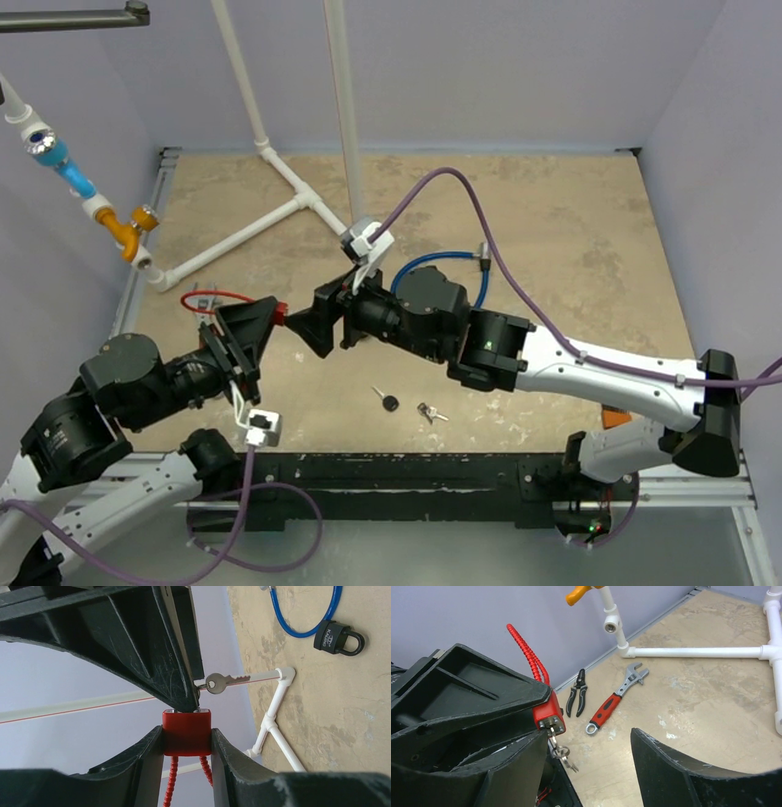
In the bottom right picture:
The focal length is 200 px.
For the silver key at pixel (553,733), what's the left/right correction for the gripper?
left 0.025 meters

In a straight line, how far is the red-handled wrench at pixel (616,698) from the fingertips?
0.398 meters

